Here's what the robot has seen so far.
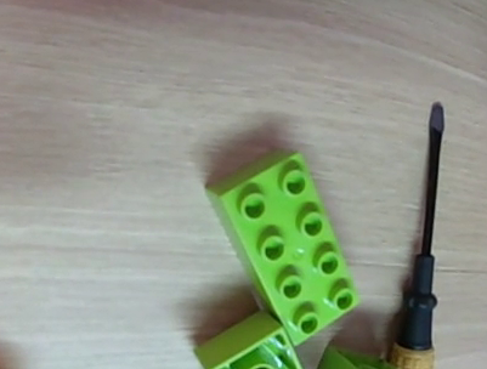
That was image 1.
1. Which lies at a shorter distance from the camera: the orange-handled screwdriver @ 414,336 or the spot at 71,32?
the spot at 71,32
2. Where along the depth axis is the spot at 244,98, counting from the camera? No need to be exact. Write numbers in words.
eighteen centimetres
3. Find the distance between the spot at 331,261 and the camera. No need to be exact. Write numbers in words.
eighteen centimetres
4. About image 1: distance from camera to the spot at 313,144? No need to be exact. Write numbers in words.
nineteen centimetres
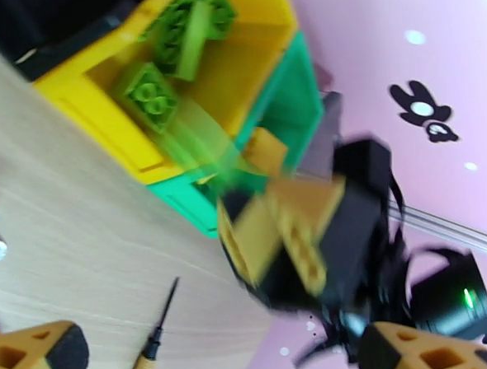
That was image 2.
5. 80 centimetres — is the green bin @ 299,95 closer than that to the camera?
yep
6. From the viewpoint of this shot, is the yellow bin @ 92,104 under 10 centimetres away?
nope
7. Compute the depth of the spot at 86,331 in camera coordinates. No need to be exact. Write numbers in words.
twenty-eight centimetres
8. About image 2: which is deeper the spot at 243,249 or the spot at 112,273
the spot at 112,273
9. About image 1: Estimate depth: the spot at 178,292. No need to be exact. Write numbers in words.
eighteen centimetres
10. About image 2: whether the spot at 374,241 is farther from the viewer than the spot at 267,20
nope
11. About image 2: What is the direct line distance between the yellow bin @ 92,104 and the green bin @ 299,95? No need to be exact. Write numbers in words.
twenty-three centimetres
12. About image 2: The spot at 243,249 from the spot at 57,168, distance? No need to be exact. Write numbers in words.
fourteen centimetres
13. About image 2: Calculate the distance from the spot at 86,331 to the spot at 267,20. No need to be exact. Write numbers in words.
thirty-three centimetres
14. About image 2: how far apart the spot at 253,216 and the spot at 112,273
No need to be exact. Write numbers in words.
fifteen centimetres
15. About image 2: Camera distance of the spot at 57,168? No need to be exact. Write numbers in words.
twenty-two centimetres
